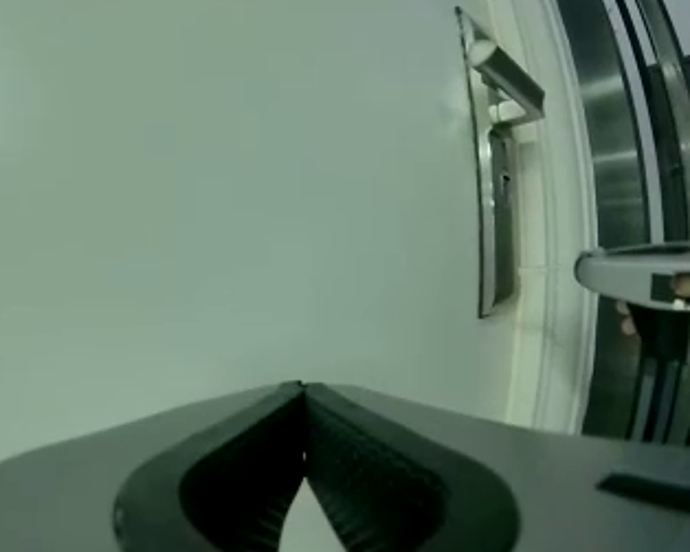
- Estimate, in the real 3D scene, the distance from point (357, 100) to point (537, 355). [inches] Use a full sentence.
- The distance separating point (357, 100) and point (537, 355) is roughly 13.7 in.
- Estimate, in the real 3D scene, the distance from point (80, 344) to the plain door located at (106, 93). [inches] Use a full sentence.
- The distance separating point (80, 344) and the plain door located at (106, 93) is roughly 4.7 in.
- Estimate, in the real 3D scene, the distance from point (69, 315) to point (3, 163). [inches] Use a full sentence.
- The distance separating point (69, 315) and point (3, 163) is roughly 3.0 in.
- Estimate, in the real 3D scene, the distance from point (552, 155) to point (234, 282). [inches] Use a full sentence.
- The distance separating point (552, 155) and point (234, 282) is roughly 15.6 in.
